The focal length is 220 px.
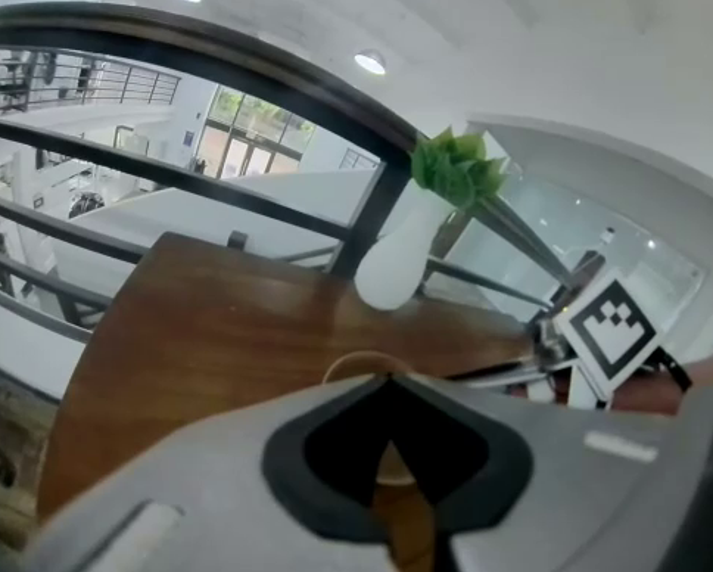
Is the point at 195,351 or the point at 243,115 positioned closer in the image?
the point at 195,351

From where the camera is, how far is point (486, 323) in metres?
0.538

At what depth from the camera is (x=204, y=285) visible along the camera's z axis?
0.249 meters

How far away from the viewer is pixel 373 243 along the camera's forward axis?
1.546 feet

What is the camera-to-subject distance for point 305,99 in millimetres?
262

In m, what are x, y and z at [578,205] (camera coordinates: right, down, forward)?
(3.517, -1.219, 2.397)

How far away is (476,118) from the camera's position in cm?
224.2

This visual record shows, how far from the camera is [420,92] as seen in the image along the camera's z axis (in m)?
3.237

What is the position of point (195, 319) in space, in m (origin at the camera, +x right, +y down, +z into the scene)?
(-0.170, 0.037, 0.212)

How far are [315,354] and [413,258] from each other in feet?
0.633

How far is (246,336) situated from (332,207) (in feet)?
6.172

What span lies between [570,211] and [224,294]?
4402 mm

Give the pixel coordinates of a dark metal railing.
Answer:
[193,53]

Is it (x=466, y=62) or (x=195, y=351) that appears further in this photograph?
(x=466, y=62)

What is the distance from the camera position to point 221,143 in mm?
5630

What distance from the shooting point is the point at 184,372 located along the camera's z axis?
169 mm

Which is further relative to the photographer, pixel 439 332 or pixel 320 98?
pixel 439 332

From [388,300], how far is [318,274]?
12.2 cm
